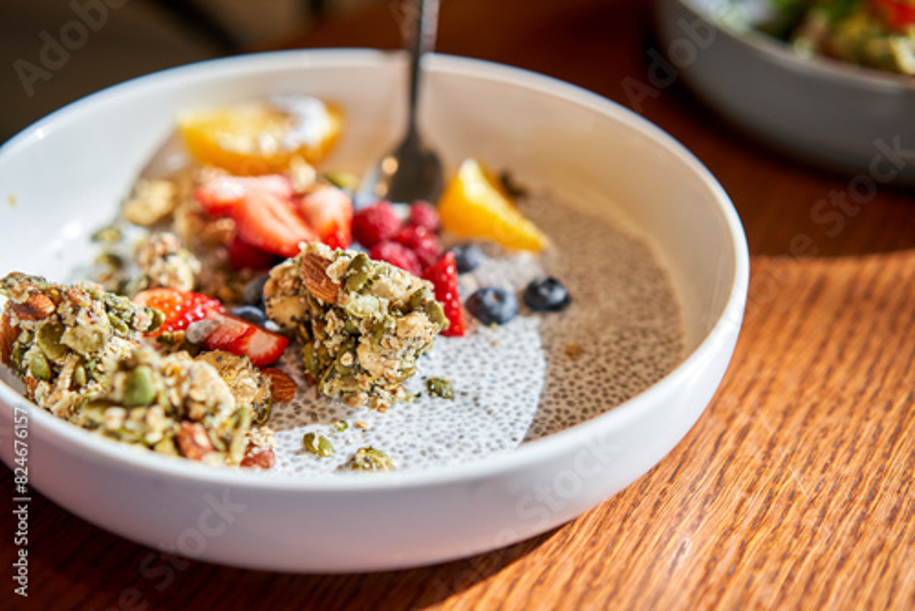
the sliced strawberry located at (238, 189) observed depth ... 40.2 centimeters
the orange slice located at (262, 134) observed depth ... 42.6 centimeters
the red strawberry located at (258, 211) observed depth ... 38.3 centimeters
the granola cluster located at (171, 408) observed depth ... 30.6 centimeters
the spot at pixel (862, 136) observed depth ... 42.5 centimeters
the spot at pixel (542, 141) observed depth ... 43.3 centimeters
